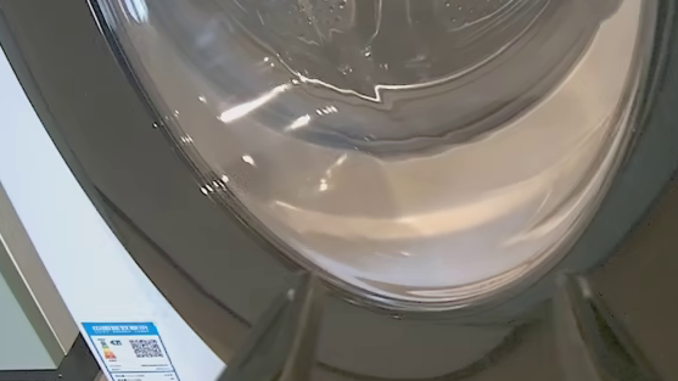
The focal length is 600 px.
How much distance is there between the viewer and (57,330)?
0.600m

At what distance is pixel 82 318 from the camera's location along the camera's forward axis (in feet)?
1.886

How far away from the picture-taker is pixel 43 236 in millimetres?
518

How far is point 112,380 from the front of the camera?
0.634 meters

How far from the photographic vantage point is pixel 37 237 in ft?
1.702

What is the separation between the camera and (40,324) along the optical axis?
1.941ft
